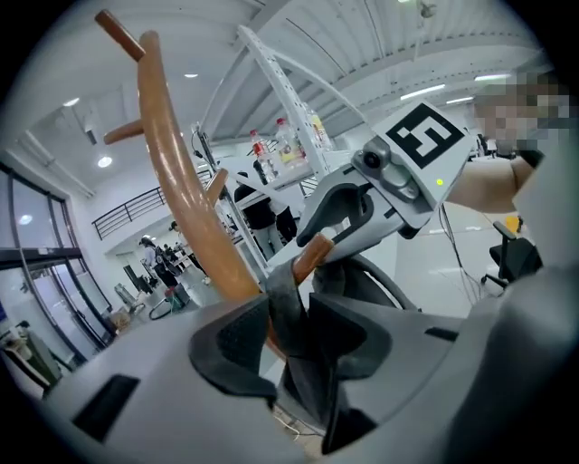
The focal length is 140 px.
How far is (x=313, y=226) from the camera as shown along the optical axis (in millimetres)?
156

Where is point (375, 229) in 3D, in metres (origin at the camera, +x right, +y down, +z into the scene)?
(0.085, 0.000, 0.119)

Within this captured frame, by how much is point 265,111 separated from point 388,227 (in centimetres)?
85.5

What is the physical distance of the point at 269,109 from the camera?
60.3cm

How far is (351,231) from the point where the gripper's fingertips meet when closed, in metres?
0.079

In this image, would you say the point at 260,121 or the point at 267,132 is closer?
the point at 260,121

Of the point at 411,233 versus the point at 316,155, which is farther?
the point at 316,155

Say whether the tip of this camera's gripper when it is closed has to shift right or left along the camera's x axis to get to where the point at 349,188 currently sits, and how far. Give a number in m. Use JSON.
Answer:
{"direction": "right", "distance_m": 0.061}

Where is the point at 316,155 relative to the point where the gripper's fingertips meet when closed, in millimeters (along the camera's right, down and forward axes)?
(59, -233, 190)

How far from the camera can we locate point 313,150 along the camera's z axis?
298 mm

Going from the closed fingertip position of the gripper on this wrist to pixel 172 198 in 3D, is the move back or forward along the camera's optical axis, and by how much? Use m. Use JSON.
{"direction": "back", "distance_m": 0.025}

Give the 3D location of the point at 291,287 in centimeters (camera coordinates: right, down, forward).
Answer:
(0.3, 4.7, 10.4)

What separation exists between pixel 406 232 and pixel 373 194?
5.9 centimetres

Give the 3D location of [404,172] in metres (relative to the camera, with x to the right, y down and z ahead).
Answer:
(0.108, -0.053, 0.098)

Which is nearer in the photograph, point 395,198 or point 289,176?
point 395,198

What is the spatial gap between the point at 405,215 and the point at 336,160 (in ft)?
1.069

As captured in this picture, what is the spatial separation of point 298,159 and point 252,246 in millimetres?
584

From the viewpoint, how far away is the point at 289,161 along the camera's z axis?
42.6 centimetres

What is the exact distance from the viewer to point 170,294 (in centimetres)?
265.2

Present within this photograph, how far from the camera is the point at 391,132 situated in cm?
9.6

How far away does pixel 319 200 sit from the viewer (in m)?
0.155

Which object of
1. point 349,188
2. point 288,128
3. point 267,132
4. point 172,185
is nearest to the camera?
point 172,185

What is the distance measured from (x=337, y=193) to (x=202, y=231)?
0.147 meters

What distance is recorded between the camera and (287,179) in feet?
1.490

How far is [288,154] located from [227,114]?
0.425 meters

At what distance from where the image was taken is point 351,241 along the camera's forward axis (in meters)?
0.128

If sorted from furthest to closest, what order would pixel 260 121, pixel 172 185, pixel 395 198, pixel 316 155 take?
pixel 260 121
pixel 316 155
pixel 395 198
pixel 172 185
